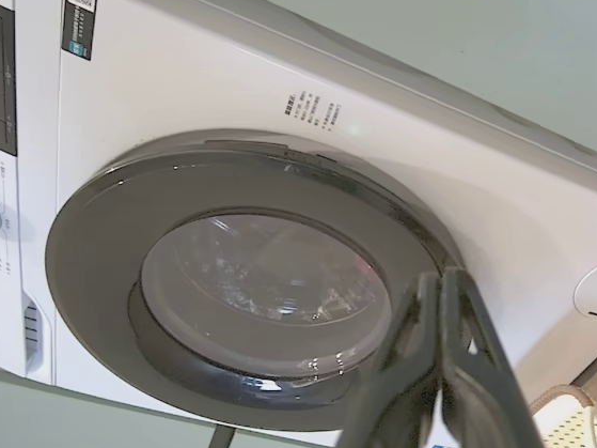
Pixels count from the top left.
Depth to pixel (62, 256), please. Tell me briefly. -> From where the picture was taken, pixel (62, 256) is about 60.8 cm away.
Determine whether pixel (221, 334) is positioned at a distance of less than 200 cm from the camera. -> yes
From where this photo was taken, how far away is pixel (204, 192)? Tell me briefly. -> From the viewpoint of this photo, pixel (204, 192) is 54.4 cm away.
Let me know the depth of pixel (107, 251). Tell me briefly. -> The camera is separated from pixel (107, 251) by 61.5 cm.
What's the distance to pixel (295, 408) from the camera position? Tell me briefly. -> Seen from the camera, pixel (295, 408) lies at a depth of 78.2 cm.
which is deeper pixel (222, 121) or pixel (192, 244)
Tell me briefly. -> Checking pixel (222, 121) against pixel (192, 244), the farther from the camera turns out to be pixel (192, 244).
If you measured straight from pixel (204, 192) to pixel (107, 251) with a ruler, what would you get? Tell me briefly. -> The direct distance between pixel (204, 192) and pixel (107, 251) works out to 14.1 cm.
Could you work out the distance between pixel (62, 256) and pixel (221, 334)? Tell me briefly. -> Measured in 3D, the distance from pixel (62, 256) to pixel (221, 334) is 23.1 cm.
